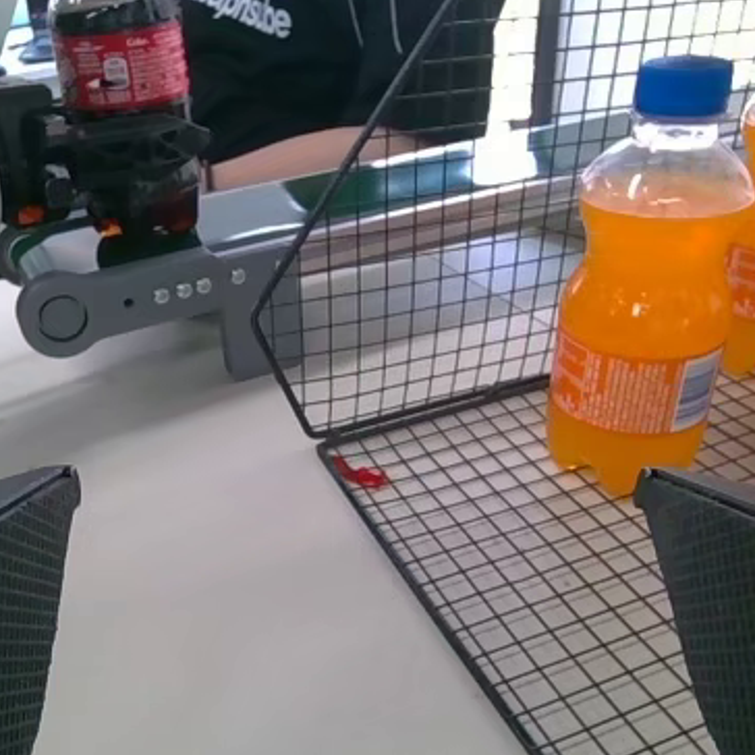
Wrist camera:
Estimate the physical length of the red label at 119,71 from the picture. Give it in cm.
around 5.7 centimetres
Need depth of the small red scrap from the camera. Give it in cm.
around 35.9 centimetres
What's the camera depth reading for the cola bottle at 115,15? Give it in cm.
around 35.3 centimetres
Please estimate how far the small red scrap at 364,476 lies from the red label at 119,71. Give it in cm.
around 21.1 centimetres
